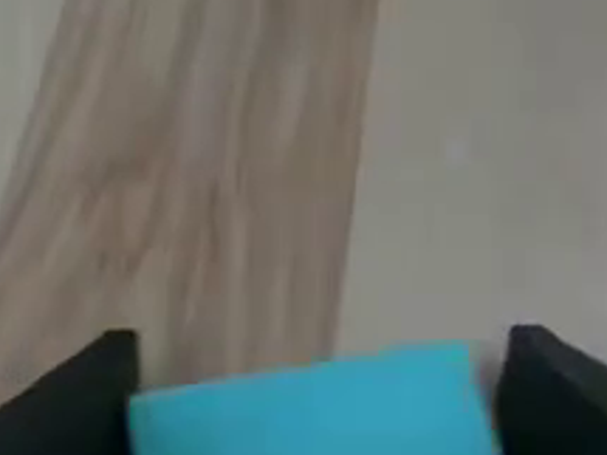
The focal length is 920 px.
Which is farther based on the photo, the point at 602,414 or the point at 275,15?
the point at 275,15

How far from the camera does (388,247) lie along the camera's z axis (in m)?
0.094

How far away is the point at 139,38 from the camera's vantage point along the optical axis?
10.0cm

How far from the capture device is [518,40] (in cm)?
10.4

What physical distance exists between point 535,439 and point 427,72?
0.135 feet

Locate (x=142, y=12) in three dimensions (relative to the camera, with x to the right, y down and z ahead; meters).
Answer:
(-0.018, -0.024, 0.102)

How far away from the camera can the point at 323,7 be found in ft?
0.341

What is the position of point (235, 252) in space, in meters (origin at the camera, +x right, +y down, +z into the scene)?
(-0.007, 0.003, 0.092)

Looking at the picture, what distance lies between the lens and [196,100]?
9.8cm

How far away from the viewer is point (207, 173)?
95 mm

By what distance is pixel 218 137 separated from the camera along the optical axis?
97mm

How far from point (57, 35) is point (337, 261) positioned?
0.131 feet

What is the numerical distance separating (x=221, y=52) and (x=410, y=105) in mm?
22

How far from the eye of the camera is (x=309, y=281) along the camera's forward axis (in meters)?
0.092

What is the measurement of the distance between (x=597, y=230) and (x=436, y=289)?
18mm

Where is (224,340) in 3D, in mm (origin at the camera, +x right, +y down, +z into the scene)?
(-8, 11, 89)

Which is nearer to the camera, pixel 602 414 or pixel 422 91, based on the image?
pixel 602 414

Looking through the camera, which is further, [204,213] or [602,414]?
[204,213]

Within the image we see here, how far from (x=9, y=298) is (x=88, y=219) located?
1.1 cm

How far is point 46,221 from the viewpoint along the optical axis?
90 mm
